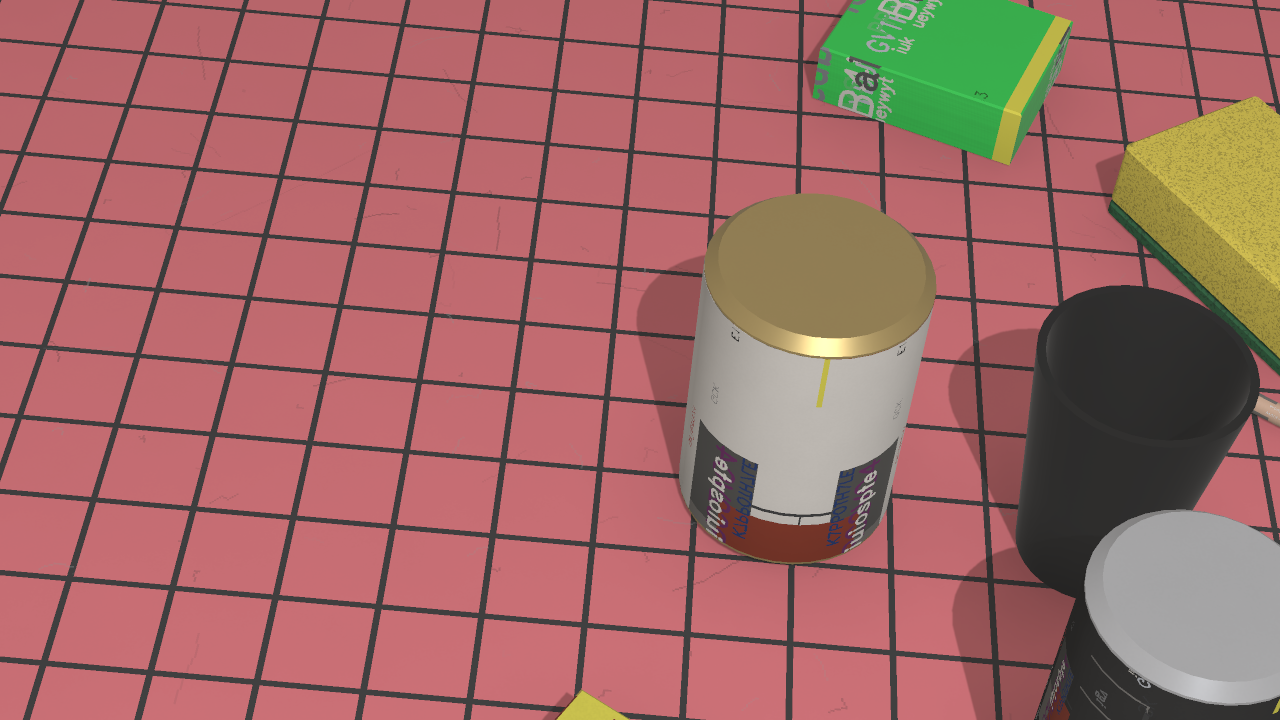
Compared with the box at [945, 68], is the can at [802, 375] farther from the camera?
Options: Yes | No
No
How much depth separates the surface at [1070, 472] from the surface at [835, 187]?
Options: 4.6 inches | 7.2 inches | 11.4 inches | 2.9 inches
7.2 inches
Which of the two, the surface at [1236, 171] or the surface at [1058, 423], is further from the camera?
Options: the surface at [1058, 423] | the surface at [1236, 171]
the surface at [1236, 171]
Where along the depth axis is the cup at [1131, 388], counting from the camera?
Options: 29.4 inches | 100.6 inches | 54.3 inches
29.4 inches
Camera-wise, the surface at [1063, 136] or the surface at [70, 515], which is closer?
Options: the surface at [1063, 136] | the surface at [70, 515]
the surface at [70, 515]
